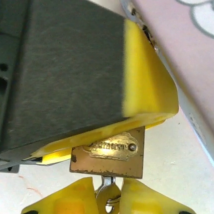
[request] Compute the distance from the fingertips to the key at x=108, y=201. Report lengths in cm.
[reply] 1.2
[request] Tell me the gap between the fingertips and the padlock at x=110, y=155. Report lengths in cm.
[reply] 2.6
